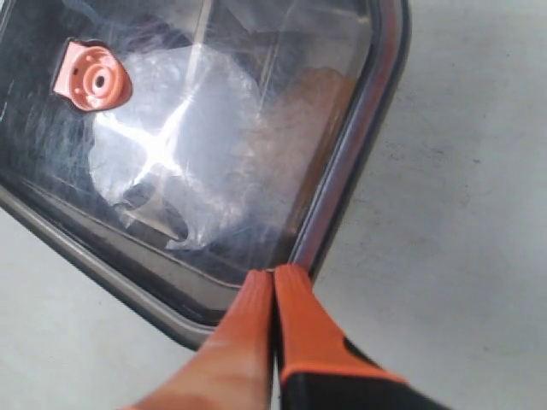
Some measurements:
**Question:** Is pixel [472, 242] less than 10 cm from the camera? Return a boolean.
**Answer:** false

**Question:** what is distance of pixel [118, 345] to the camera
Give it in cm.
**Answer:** 28.3 cm

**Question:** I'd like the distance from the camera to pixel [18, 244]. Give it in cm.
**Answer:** 33.3 cm

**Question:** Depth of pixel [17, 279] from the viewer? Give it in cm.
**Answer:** 33.4 cm

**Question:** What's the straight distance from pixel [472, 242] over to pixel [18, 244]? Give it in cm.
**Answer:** 32.3 cm

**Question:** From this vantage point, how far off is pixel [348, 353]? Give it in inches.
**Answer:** 2.9 in

